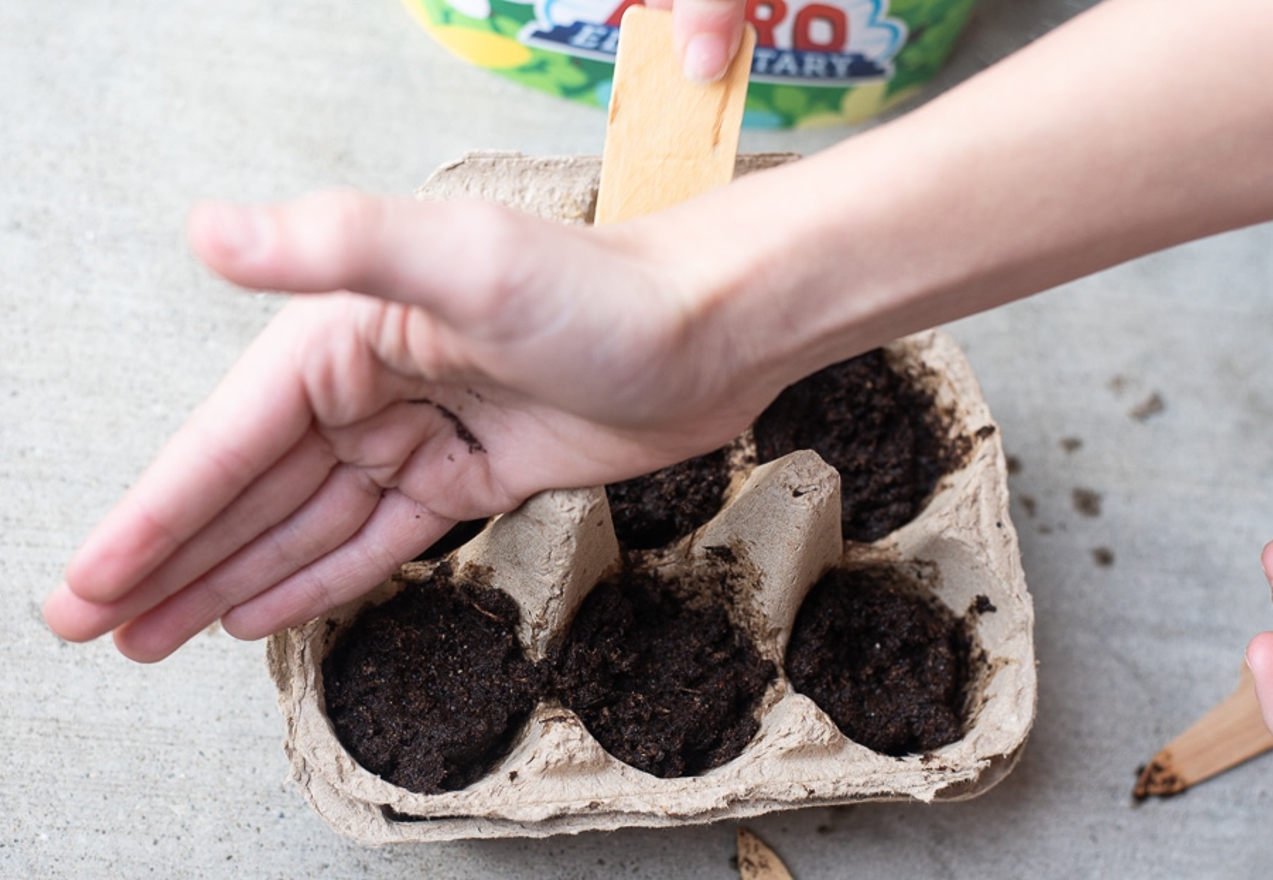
Of the point at (700,320) and the egg carton located at (765,611), the one nearer the lens is the point at (700,320).
Between the point at (640,136) and the point at (270,263), the one closer to the camera is the point at (270,263).
From the lens, the point at (657,402) is about 0.268m away.
Between the egg carton located at (765,611) and the point at (700,320), the distance is 0.072m.
The Euclidean distance from the point at (270,263) to the point at (640,136) measures 0.092m.
